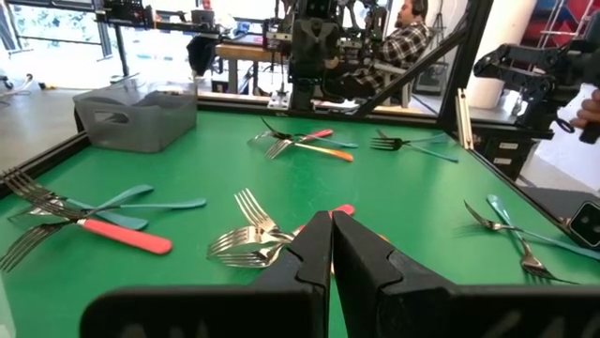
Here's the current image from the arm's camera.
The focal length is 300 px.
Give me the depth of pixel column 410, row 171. The z-distance from the camera to pixel column 410, row 171 is 0.527 meters.
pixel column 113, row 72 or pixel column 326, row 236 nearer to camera Weighing pixel column 113, row 72 against pixel column 326, row 236 for camera distance, the nearer is pixel column 326, row 236.
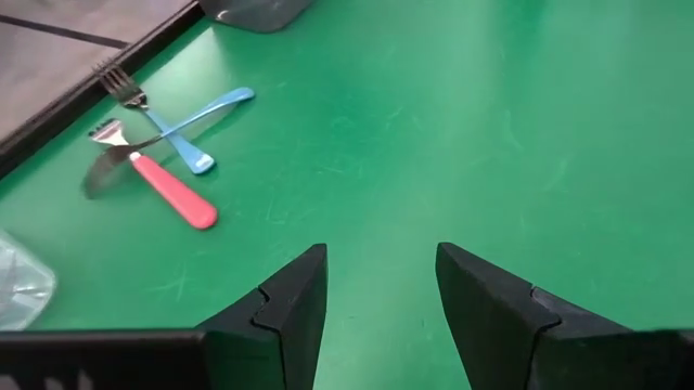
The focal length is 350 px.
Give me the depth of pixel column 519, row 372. The z-distance from the camera to pixel column 519, row 372 is 0.064 meters.
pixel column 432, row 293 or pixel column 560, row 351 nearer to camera Weighing pixel column 432, row 293 against pixel column 560, row 351 for camera distance, the nearer is pixel column 560, row 351.
